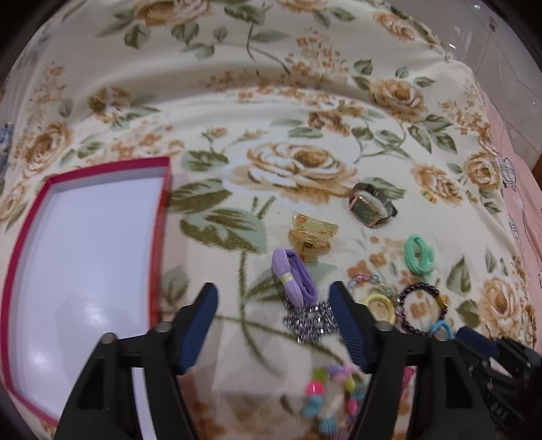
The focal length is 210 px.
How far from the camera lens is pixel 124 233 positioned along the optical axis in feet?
0.56

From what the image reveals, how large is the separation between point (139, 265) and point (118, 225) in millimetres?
59

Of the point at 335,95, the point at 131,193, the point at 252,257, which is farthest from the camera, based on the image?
the point at 335,95

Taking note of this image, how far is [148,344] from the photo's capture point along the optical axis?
6.1 centimetres

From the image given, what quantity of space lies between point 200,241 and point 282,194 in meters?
0.10

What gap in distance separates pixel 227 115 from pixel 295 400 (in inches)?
14.86

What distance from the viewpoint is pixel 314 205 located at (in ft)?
0.71

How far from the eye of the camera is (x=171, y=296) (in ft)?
0.49

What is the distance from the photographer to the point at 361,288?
17.0 cm

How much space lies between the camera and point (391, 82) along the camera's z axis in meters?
0.37

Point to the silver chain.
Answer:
(310, 320)

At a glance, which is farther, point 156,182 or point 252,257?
point 156,182

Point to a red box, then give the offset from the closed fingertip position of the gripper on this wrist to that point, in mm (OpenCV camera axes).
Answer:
[159, 216], offset (-103, -49, 37)

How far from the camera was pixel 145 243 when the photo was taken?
0.560 feet

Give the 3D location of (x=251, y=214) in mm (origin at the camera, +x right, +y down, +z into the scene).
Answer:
(-22, -17, 205)

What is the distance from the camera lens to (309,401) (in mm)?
108

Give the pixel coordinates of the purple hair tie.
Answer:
[294, 275]

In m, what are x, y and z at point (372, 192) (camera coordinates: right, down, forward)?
(0.124, -0.051, 0.242)

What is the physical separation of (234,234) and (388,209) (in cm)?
18.1

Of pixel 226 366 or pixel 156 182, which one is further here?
pixel 156 182
